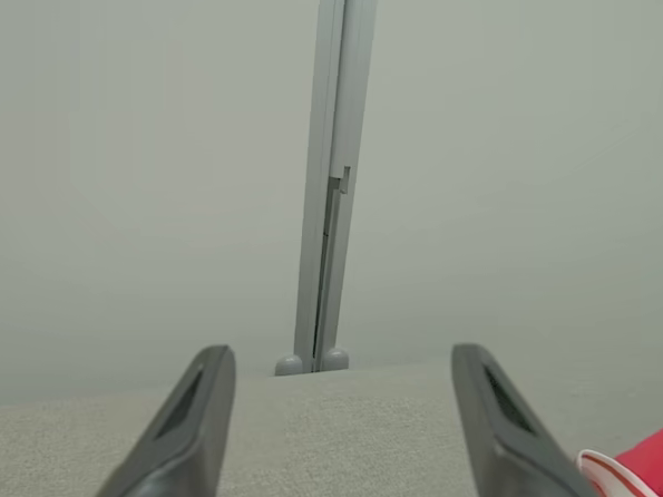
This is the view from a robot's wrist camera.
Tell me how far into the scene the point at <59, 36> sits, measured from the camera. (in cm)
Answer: Roughly 56.5cm
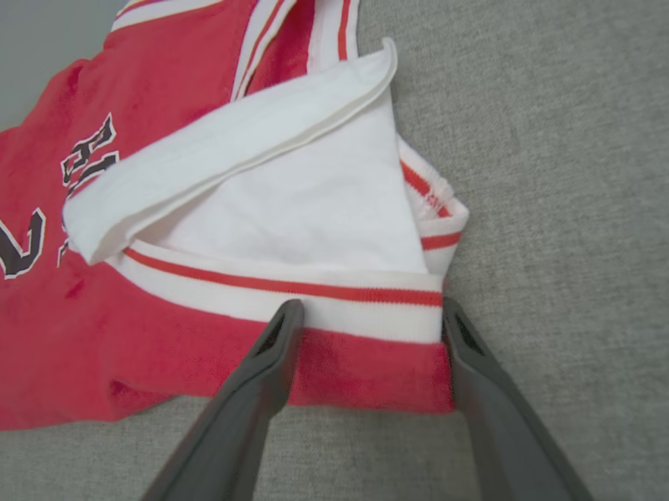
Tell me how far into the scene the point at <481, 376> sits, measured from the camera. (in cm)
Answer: Roughly 7.0cm
